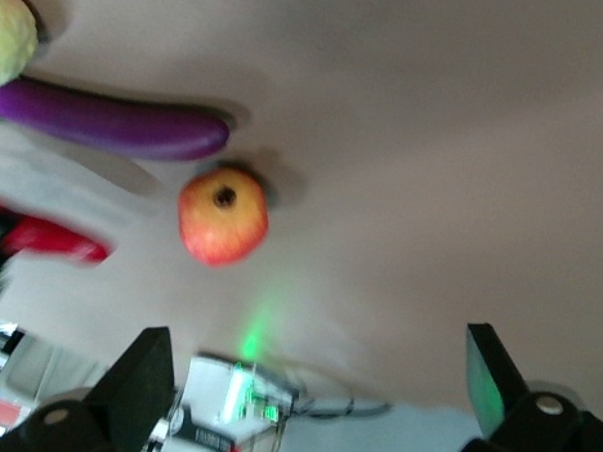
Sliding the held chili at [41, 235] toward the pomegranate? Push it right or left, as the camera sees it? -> right
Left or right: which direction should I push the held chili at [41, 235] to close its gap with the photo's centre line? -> right
